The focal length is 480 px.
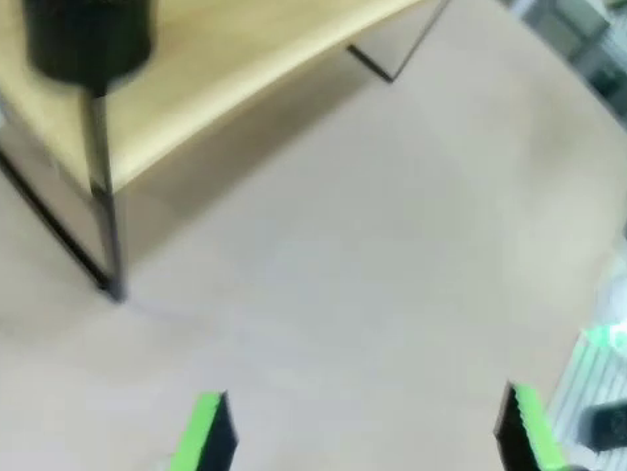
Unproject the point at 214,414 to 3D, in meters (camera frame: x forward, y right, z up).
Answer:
(0.129, -0.029, -0.051)

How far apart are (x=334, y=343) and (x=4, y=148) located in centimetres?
35.0

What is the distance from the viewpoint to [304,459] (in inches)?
13.85

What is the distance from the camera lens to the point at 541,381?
18.27 inches

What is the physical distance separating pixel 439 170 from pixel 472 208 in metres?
0.058

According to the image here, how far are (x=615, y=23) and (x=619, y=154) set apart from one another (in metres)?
1.238

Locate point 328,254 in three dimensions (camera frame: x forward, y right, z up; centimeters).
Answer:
(43.8, 1.4, -1.7)

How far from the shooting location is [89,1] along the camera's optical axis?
0.189 meters

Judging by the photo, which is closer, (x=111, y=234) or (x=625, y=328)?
(x=111, y=234)

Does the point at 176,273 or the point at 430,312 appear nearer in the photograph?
the point at 176,273

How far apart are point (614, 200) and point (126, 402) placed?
0.729 metres

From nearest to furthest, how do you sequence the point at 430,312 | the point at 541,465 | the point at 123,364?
the point at 541,465 → the point at 123,364 → the point at 430,312

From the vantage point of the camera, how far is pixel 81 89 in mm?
235

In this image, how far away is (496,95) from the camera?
639mm

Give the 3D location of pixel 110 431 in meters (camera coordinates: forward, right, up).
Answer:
(0.311, -0.151, -0.143)

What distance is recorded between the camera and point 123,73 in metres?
0.245

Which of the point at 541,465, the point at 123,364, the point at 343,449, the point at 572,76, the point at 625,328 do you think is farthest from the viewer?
the point at 572,76

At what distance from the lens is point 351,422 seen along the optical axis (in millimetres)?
378

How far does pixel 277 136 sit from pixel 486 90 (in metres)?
0.344

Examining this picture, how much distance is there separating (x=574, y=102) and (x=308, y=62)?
25.03 inches

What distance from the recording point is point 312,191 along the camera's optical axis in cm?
46.2

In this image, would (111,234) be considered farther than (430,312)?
No

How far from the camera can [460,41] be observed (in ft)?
2.189
